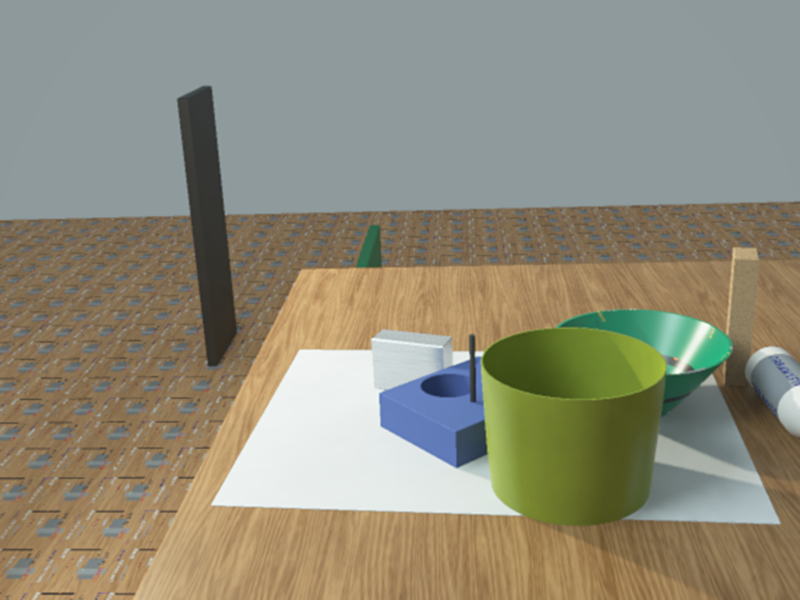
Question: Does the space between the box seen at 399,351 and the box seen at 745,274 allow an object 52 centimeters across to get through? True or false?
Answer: False

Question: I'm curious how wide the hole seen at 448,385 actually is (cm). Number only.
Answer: 5

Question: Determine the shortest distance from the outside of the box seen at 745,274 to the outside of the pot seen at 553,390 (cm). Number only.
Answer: 16

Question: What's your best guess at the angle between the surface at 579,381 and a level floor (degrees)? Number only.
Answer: 86

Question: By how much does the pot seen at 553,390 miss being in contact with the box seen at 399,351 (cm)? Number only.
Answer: 11

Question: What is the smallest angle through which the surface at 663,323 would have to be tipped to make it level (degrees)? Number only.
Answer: 56

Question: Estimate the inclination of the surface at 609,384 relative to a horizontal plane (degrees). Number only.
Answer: 86

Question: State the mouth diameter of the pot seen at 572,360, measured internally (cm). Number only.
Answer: 13

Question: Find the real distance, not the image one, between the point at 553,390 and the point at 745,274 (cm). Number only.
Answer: 21

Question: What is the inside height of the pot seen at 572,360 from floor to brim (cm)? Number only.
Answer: 9

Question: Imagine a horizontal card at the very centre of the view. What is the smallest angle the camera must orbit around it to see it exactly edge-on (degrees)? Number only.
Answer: 19

